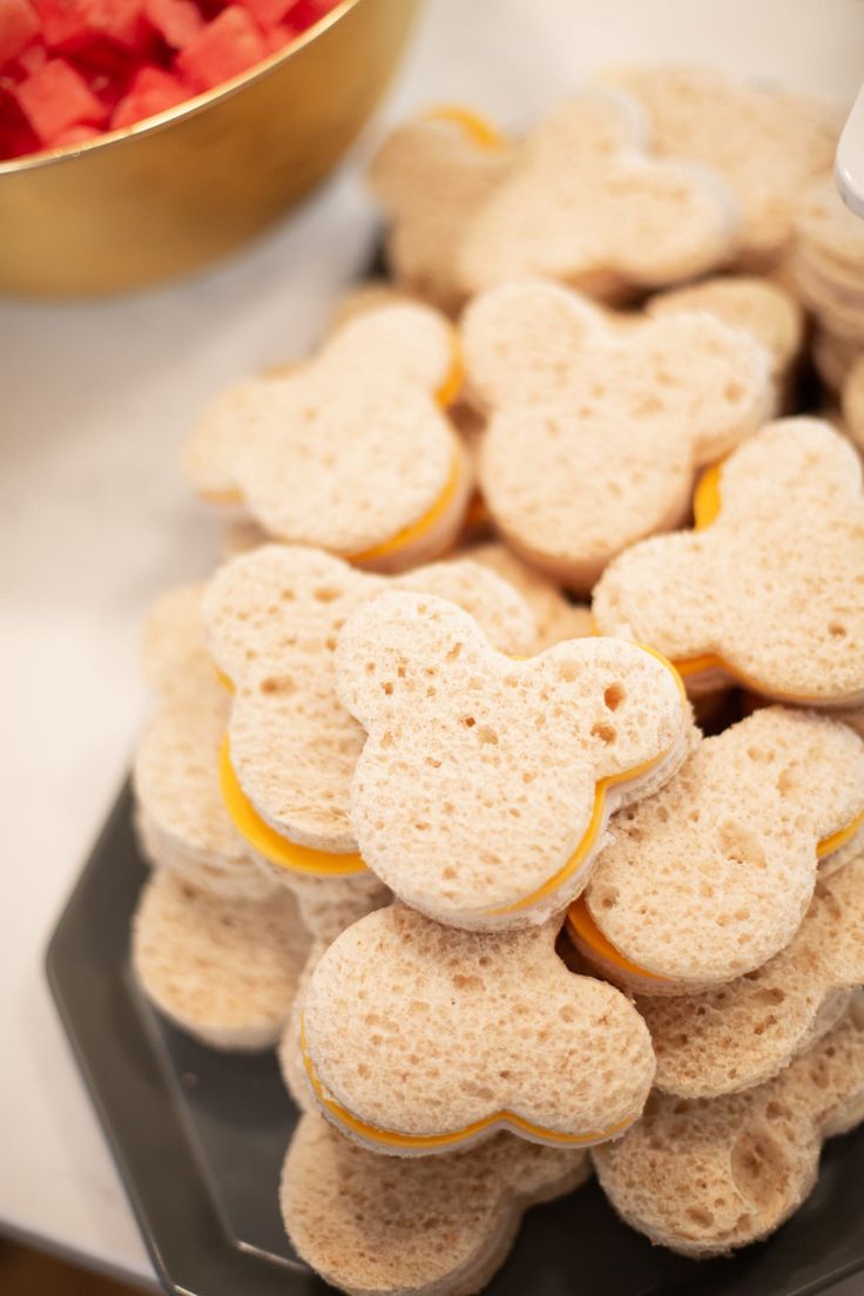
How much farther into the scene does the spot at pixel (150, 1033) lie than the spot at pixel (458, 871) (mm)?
77 mm.
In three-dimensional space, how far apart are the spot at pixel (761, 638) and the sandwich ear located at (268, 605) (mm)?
Somewhere around 103 mm.
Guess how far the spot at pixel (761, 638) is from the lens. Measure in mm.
I'd say 349 mm.
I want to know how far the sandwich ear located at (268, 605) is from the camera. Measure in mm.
It's roughly 372 mm from the lens.
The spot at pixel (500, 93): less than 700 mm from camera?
Yes.
